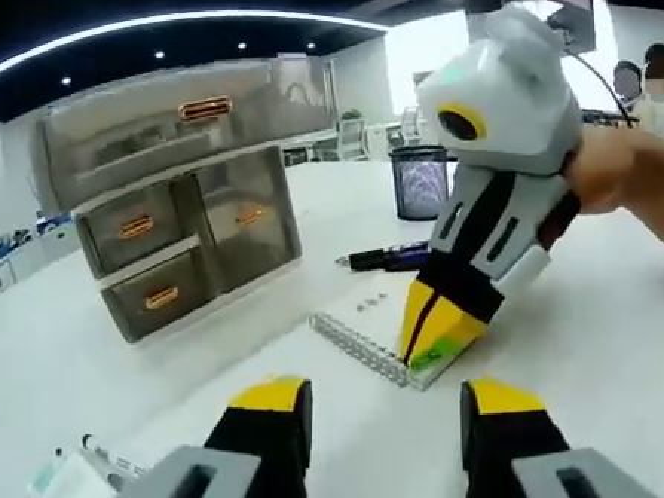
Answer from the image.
Between point (366, 69) and point (431, 464), what's the distance? Report lengths in inches. No need to be exact. Return JSON.
Answer:
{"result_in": 240}
From where the camera stands, is point (245, 130) or point (193, 11) closer? Return JSON.
Answer:
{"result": "point (245, 130)"}
camera to point (431, 464) distance pls
Report lengths in inches. No need to be exact. Return JSON.
Answer:
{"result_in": 5}
What's the depth to point (205, 106)? Report lengths in inches. No need to be exact. Return JSON.
Answer:
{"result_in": 6}
Estimate how far from the lens point (456, 39) is. Report lengths in inches. No need to be exact. Return JSON.
Answer:
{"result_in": 151}
How far into the scene is point (449, 140), counting from the camera? Report lengths in inches. No need to be exact. Return JSON.
Answer:
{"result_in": 6}
What distance separates point (366, 69) from the camera? Report lengths in inches. No need to be exact. Return JSON.
Answer:
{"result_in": 202}
